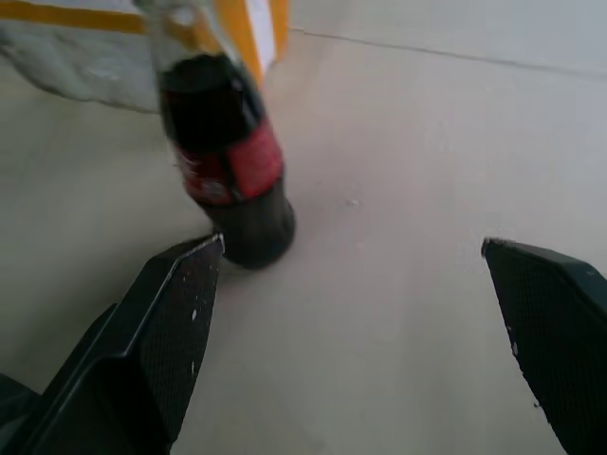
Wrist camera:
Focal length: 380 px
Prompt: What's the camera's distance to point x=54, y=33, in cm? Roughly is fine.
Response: 28 cm

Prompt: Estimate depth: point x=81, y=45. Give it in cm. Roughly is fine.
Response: 29 cm

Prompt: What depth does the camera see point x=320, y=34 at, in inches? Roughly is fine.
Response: 16 in

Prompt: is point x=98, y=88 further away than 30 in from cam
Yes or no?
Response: no

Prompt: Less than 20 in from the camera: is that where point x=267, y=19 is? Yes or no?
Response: yes

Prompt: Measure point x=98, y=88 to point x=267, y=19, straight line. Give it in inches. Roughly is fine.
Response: 6 in

